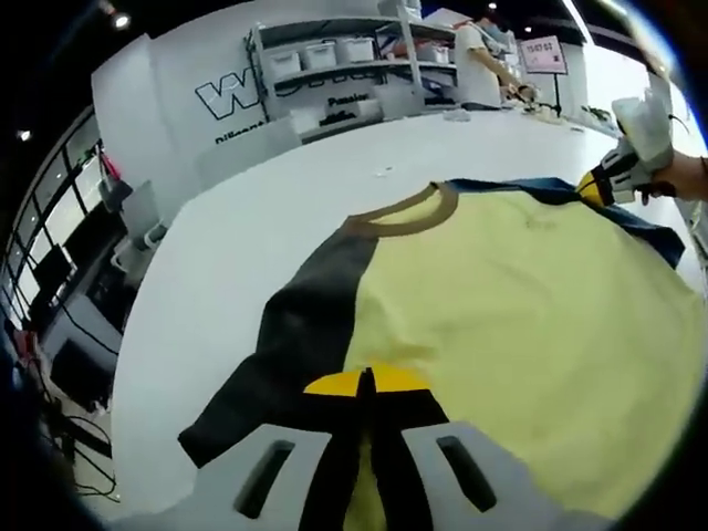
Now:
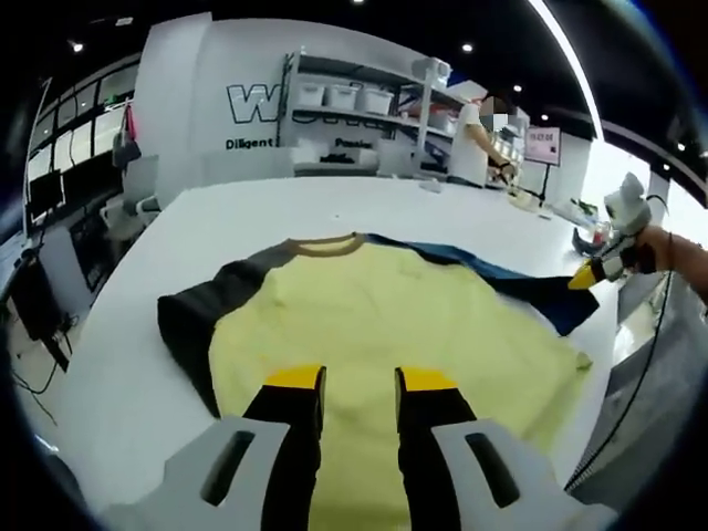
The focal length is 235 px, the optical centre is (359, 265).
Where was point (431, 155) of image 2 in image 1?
[430, 89]
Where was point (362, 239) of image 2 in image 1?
[450, 190]
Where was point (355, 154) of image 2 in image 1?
[354, 108]
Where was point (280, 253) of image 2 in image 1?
[349, 242]
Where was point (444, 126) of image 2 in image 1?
[434, 58]
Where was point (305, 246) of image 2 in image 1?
[381, 220]
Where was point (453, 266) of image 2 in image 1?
[569, 204]
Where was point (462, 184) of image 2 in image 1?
[481, 109]
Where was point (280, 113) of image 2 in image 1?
[261, 93]
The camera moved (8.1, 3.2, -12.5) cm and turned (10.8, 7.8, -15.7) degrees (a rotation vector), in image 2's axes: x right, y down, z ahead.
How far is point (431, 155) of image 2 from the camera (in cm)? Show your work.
In image 1: (430, 89)
Lens distortion: too large to triangulate
Estimated depth ≈ 327.0 cm
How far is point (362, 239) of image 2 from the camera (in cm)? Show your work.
In image 1: (450, 190)
Lens distortion: too large to triangulate
Estimated depth ≈ 41.2 cm
